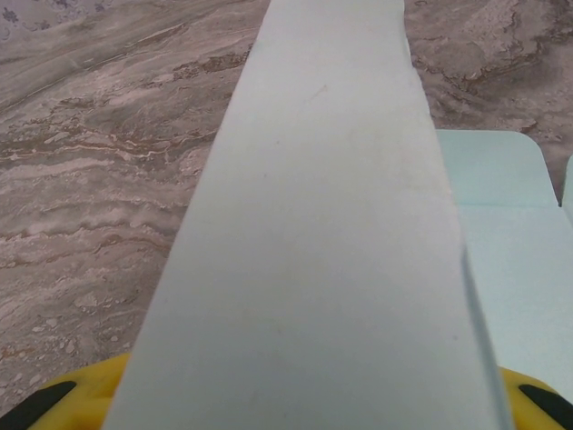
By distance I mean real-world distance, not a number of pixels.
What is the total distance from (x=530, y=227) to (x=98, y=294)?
21.0cm

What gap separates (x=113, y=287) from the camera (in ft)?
0.549

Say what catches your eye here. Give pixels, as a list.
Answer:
- broad aqua panel [313, 233]

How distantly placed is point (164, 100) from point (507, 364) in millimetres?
266

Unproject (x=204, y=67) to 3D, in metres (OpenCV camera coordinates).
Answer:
(-0.069, -0.124, 0.299)

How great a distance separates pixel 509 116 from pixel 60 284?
0.280 meters

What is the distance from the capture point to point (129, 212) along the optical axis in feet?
0.649

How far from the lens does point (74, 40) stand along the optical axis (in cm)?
35.3

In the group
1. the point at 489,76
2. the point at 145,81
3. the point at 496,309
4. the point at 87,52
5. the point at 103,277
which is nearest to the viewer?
the point at 496,309

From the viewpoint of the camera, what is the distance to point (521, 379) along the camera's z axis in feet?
0.208

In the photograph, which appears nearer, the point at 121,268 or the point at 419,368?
the point at 419,368

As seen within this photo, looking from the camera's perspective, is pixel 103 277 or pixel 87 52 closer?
pixel 103 277

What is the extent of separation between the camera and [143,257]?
0.177m

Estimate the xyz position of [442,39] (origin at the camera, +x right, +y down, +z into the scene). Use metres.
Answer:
(0.136, -0.153, 0.306)

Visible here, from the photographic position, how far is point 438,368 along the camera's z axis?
4.6 centimetres

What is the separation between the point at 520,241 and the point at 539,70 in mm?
175

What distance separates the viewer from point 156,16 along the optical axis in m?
0.379

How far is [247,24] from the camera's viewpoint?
0.352 meters
